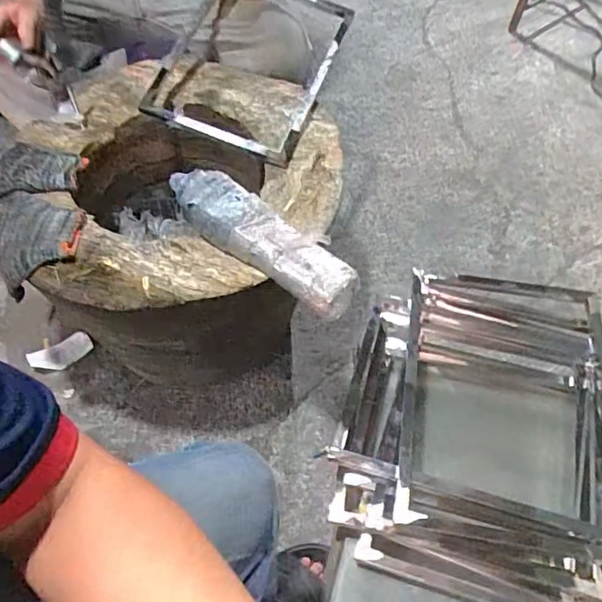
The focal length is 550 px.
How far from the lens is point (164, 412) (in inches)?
41.09

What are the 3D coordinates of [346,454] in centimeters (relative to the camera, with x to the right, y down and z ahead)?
(5.3, 17.8, 64.0)

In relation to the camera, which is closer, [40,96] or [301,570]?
[301,570]

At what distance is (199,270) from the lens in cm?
74.0

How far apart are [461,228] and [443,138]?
12.61 inches

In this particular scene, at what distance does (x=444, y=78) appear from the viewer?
160.0 cm

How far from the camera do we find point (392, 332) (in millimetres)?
808

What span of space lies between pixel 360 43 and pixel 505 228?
0.826m

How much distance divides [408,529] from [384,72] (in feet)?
4.573

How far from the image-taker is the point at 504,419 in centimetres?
77.4

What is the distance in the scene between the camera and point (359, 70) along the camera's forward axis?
1.683 metres

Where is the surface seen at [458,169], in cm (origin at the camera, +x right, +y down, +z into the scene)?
(39.8, -33.4, 139.8)

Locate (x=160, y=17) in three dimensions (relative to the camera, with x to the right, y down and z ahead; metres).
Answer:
(-0.288, -0.582, 1.135)

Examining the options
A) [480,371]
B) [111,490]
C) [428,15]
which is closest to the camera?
[111,490]

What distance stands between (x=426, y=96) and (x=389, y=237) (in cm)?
51.7

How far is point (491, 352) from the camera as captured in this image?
79.1 cm

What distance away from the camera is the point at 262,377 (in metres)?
1.067

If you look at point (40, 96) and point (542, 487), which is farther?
point (40, 96)

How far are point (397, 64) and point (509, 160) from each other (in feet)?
1.647

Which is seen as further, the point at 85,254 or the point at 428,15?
the point at 428,15

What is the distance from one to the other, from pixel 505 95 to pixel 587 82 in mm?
246

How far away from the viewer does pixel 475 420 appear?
779 millimetres

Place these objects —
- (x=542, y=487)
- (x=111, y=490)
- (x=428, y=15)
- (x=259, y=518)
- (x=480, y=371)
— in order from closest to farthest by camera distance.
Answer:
1. (x=111, y=490)
2. (x=259, y=518)
3. (x=542, y=487)
4. (x=480, y=371)
5. (x=428, y=15)
